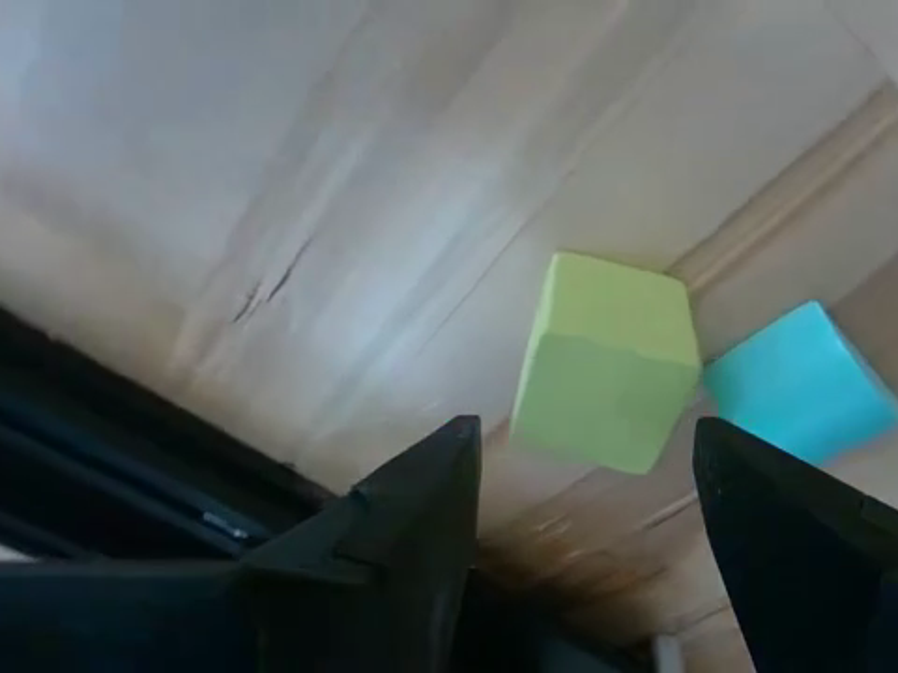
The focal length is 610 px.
If the yellow-green cube at x=605, y=363 and the teal cube at x=805, y=380 got mixed up and traded places, where would the yellow-green cube at x=605, y=363 sit relative to the teal cube at x=805, y=380 afterward, right or left? -> right
Knock the teal cube at x=805, y=380 into the yellow-green cube at x=605, y=363: which way does the yellow-green cube at x=605, y=363 go on camera, right or left? -> left
